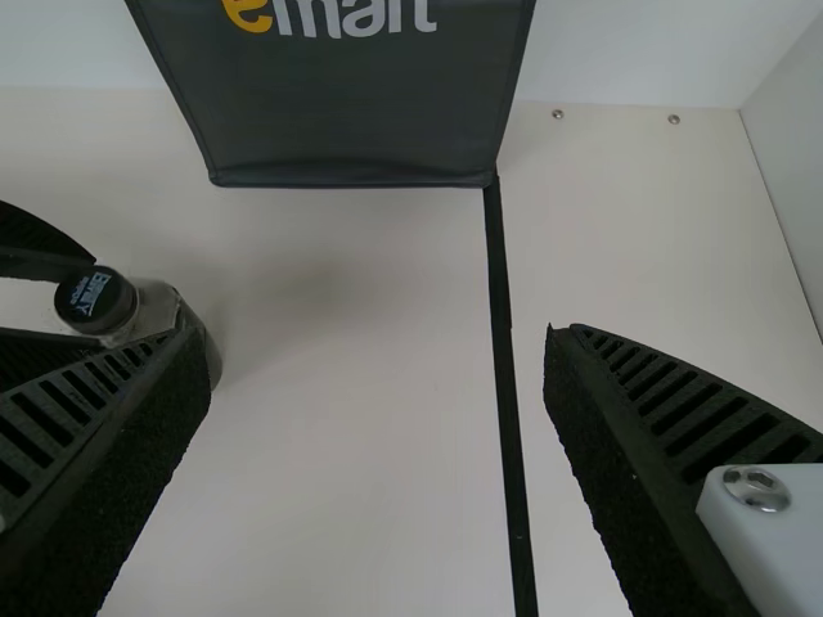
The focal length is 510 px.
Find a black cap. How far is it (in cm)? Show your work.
Location: (95, 301)
Opposite edges: (70, 275), (120, 325)
Span in the image = √((120 − 70)² + (325 − 275)²) = 71 px
Physical span ≈ 4.0 cm
Depth = focal length × physical span ÷ span in the image = 510 × 4.0 ÷ 71 = 28.7 cm
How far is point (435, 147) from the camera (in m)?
0.48
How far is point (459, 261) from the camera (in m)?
0.50
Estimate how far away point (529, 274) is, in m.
0.50
